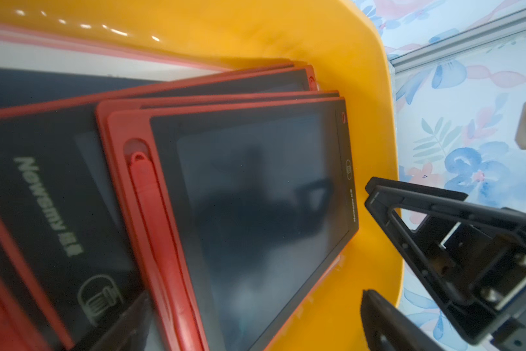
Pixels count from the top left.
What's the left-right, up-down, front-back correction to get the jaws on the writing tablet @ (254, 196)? left 2 millimeters, up 17 millimeters and forward 52 millimeters
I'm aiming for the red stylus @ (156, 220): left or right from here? left
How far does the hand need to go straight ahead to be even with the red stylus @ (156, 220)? approx. 15 millimeters
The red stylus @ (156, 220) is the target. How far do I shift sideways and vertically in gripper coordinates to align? left 45 millimeters and up 28 millimeters
